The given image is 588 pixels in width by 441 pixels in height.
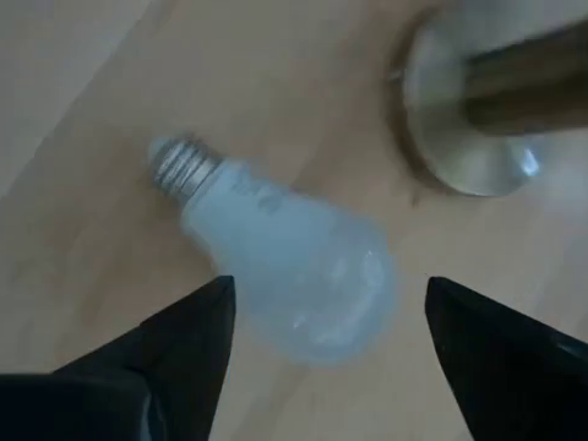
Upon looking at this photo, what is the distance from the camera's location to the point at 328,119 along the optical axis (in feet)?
0.571

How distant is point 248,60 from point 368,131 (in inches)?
2.45

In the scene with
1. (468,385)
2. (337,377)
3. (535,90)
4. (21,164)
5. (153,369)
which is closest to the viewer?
(153,369)

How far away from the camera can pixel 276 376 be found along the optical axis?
173mm

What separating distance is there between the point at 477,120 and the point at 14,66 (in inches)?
7.23

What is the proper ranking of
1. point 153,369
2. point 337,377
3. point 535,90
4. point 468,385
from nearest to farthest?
point 153,369 → point 468,385 → point 535,90 → point 337,377

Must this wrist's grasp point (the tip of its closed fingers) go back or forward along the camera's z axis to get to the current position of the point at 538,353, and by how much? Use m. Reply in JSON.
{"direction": "back", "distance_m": 0.046}

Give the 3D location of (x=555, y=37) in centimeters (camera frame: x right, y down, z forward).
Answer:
(9.8, -6.9, 14.8)

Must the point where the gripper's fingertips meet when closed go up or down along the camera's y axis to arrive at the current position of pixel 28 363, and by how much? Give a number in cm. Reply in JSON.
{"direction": "down", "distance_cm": 3.2}

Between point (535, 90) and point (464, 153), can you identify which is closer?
point (535, 90)

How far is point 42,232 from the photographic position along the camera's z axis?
0.445ft

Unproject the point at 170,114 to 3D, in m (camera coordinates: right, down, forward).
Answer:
(-0.046, -0.039, 0.148)

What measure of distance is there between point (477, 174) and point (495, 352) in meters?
0.137

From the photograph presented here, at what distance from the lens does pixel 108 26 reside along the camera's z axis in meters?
0.140

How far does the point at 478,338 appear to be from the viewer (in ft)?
0.259

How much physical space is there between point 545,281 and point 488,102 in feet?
0.431

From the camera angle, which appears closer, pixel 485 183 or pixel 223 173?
pixel 223 173

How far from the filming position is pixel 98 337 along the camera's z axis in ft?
0.481

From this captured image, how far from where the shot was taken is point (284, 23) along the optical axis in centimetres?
16.5

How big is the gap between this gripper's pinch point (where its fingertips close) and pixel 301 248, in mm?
21

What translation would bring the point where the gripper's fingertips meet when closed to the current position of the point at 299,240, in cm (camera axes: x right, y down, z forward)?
(-0.8, -1.3, 1.7)

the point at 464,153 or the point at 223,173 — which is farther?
the point at 464,153

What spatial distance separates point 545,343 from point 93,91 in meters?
0.148

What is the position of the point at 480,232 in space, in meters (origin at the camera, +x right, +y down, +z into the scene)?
(0.102, 0.006, 0.218)

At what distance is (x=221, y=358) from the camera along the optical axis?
0.090 metres

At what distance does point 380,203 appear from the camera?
7.52 inches

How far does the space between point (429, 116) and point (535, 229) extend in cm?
11.2
